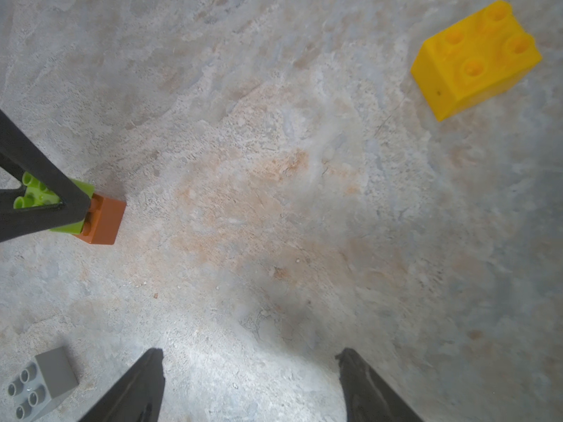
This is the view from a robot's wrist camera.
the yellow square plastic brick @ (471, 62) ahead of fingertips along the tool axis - 6 cm
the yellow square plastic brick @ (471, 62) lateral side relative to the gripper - right
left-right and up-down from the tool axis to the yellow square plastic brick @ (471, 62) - right 10 cm / up 10 cm
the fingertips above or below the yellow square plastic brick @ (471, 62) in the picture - below
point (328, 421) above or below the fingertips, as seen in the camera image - below
